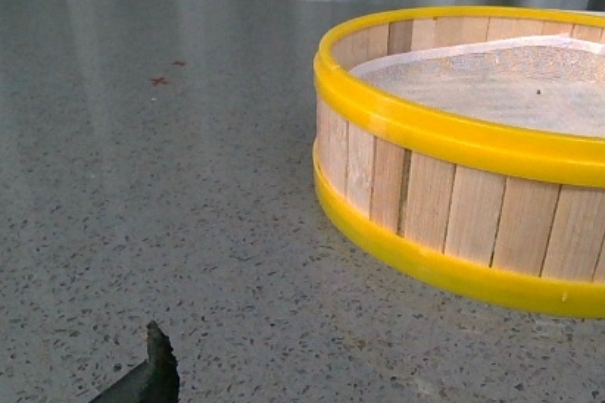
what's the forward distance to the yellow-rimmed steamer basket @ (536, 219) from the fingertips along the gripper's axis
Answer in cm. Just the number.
10.0

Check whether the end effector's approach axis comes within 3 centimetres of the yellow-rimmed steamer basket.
no

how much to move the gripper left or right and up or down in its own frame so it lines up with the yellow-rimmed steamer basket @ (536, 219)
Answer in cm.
right: 4.9, down: 2.1

